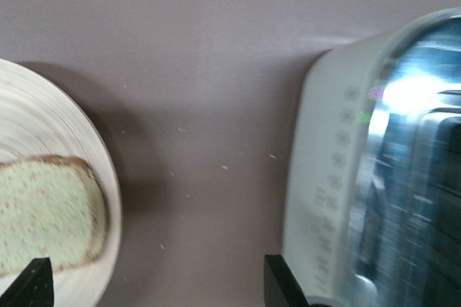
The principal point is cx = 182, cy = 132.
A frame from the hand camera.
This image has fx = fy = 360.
Where does the bread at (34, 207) lie, in cm, relative to the point between the gripper's closed fingertips? Use camera axes x right, y up, z backward. (-12.9, -1.1, -17.5)
